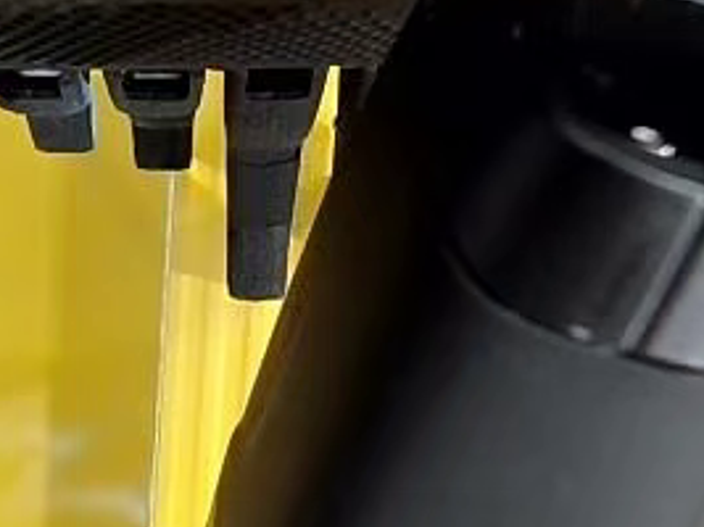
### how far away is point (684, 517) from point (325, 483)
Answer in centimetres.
2.7

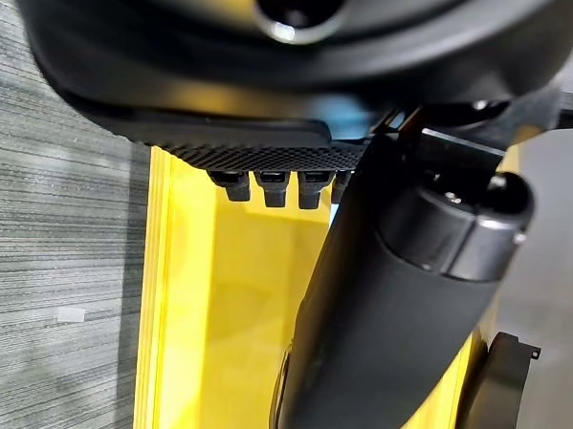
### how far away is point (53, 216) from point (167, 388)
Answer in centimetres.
34.2

